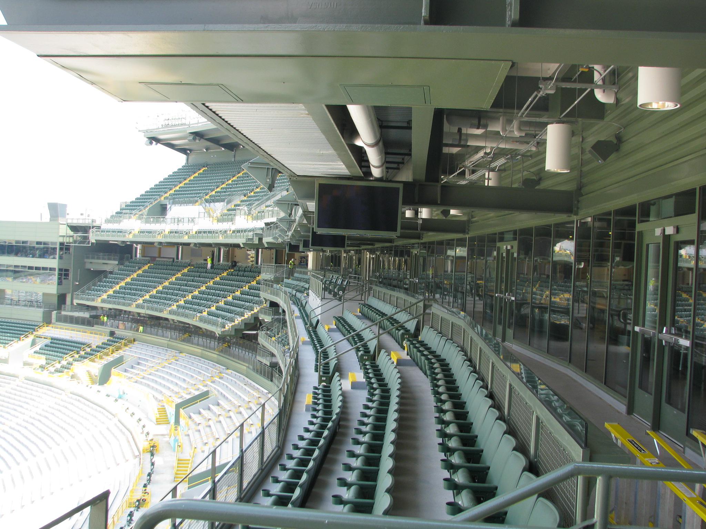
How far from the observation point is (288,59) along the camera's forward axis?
2.02 meters

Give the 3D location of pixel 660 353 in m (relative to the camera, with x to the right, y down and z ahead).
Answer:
(3.29, 0.95, 5.07)

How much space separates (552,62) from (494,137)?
5408mm

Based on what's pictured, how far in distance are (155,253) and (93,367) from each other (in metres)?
19.7

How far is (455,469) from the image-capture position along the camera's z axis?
147 inches

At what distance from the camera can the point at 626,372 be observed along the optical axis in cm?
590

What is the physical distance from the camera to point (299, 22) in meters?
1.86

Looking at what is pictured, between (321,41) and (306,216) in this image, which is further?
(306,216)

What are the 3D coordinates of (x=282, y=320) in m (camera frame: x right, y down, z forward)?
(-2.93, 2.33, 19.70)

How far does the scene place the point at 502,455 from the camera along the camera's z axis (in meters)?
3.59

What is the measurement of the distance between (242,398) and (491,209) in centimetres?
1361

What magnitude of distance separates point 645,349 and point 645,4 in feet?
15.4

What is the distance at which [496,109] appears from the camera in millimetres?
5621

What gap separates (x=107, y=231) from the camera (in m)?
36.3

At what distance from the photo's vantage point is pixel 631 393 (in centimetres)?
566

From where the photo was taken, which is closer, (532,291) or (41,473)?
(532,291)

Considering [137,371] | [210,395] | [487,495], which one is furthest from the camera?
[137,371]

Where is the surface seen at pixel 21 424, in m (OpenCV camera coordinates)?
(-14.32, 6.91, 20.50)

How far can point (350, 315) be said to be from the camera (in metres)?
14.6

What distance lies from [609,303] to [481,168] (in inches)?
158

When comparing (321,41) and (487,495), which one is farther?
(487,495)

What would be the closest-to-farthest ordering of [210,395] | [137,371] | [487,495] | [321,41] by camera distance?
[321,41], [487,495], [210,395], [137,371]

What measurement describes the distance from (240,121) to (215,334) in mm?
28246
